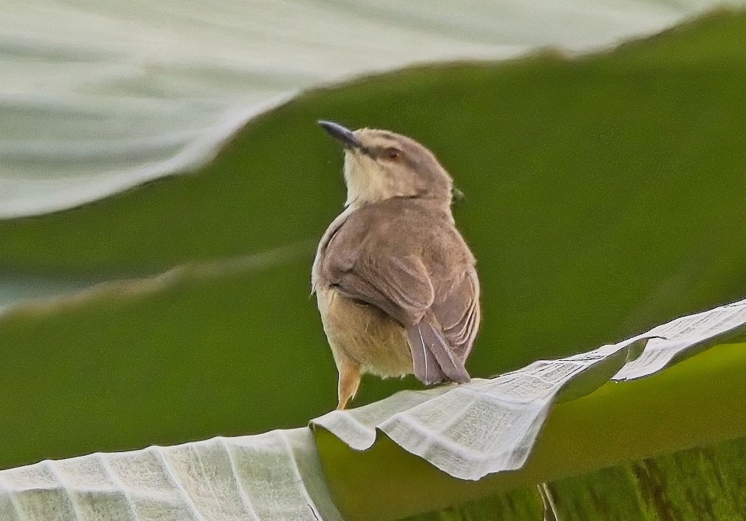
Give the 3D distance separating the small brown bird at pixel 394,266 and the point at 194,332. Measure in centimeters. Return JSON. Answer: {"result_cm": 9.3}
is the camera less than 82 centimeters away from the small brown bird at pixel 394,266
Return JSON. Answer: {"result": true}
am i right that the point at 301,318 is further from camera than the point at 151,341
Return JSON. Answer: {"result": true}
